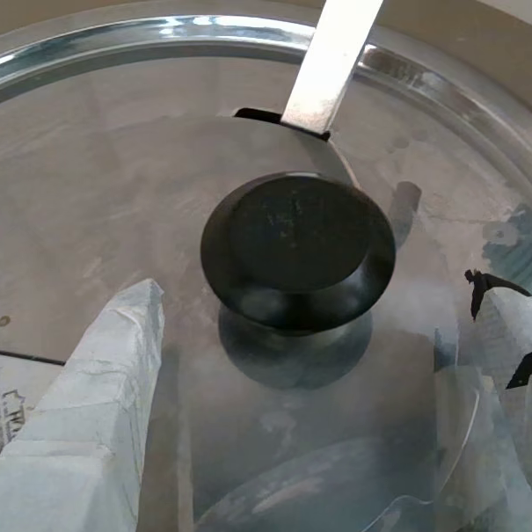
2.3 inches wide hole, the black knob at (296, 238) pass or not -> Yes
